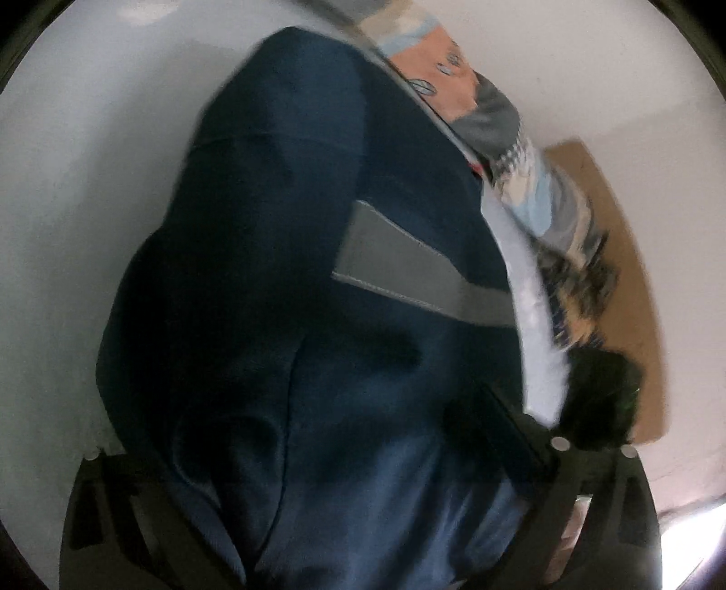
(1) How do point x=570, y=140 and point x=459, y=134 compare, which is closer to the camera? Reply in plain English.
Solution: Should be point x=459, y=134.
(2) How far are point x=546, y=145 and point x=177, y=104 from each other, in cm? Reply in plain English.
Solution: ~151.5 centimeters
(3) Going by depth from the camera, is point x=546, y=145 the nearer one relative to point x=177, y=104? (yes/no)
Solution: No
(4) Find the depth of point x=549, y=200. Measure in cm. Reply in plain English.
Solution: About 60.9 centimeters from the camera.
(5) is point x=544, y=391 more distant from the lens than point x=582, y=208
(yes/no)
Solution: No
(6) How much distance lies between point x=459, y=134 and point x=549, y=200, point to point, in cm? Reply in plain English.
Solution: Just about 35.8 centimeters.
